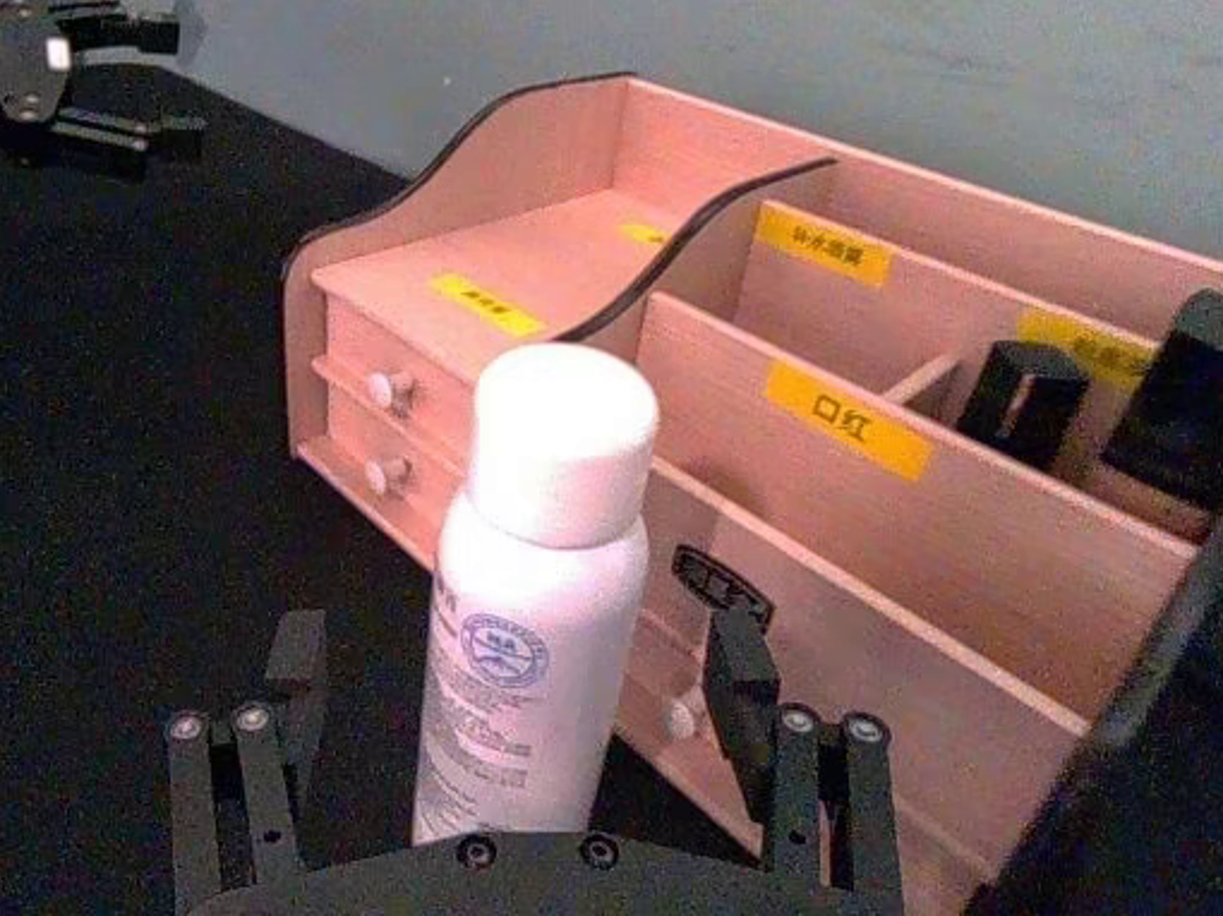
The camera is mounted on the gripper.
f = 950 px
Does the round logo stretch wider than 0.3 in? Answer in JSON.
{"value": true}
